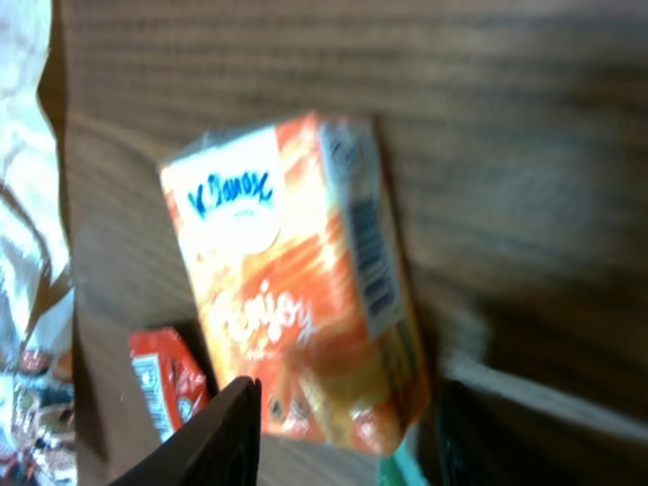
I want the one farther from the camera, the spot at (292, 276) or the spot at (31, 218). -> spot at (31, 218)
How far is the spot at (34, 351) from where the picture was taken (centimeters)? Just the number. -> 19.7
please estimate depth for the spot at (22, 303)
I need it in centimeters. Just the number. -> 19.6
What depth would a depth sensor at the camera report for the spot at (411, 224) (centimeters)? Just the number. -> 10.5
